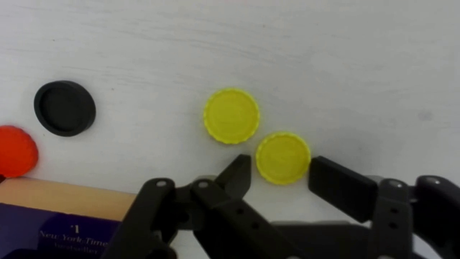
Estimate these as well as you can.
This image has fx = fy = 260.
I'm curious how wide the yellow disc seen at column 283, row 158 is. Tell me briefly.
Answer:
32 mm wide.
